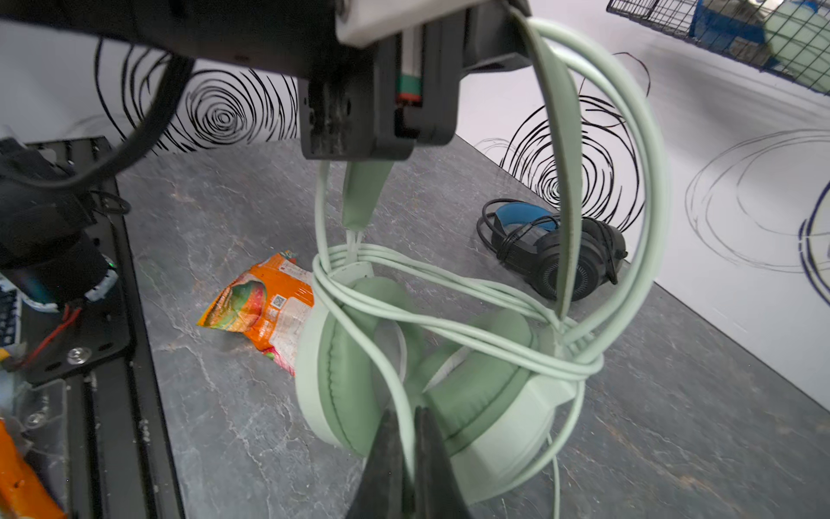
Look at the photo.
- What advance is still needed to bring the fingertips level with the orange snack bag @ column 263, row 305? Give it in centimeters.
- roughly 18.4 cm
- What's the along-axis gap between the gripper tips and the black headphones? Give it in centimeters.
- roughly 31.3 cm
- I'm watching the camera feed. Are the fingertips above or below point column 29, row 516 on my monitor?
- above
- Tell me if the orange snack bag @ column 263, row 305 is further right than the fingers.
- nope
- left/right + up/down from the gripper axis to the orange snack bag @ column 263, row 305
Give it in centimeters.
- left 14.2 cm; down 8.7 cm
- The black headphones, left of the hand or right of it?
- right
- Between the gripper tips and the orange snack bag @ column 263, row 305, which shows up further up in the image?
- the orange snack bag @ column 263, row 305
